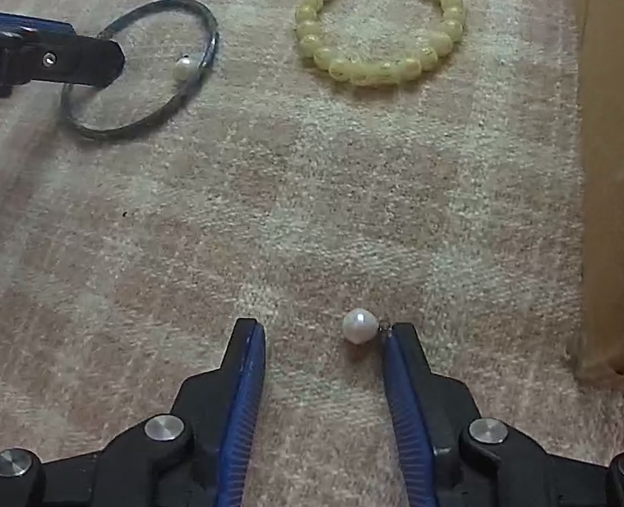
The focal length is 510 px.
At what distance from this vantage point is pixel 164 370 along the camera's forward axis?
0.131 m

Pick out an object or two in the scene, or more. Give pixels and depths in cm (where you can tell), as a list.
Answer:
- cardboard box (608, 88): 9.7 cm
- bangle (140, 67)
- yellow bead bracelet (379, 32)

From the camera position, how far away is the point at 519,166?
0.434ft

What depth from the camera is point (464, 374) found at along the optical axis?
0.116 metres

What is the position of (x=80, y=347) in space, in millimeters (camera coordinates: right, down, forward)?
(-68, 29, 138)

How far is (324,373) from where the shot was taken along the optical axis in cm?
12.4

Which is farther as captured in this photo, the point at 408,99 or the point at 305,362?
the point at 408,99

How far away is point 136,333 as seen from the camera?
0.137 metres

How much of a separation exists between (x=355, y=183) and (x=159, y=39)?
102mm

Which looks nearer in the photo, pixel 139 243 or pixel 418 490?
pixel 418 490

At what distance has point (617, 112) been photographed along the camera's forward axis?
0.090 metres

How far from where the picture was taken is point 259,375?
11.0cm

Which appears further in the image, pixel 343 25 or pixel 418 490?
pixel 343 25

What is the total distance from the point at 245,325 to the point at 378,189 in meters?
0.052

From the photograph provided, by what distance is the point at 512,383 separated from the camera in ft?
0.372

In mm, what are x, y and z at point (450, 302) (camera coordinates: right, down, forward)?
(35, 13, 124)

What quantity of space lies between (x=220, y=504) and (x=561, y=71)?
0.151m

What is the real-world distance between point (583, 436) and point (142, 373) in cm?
11.5
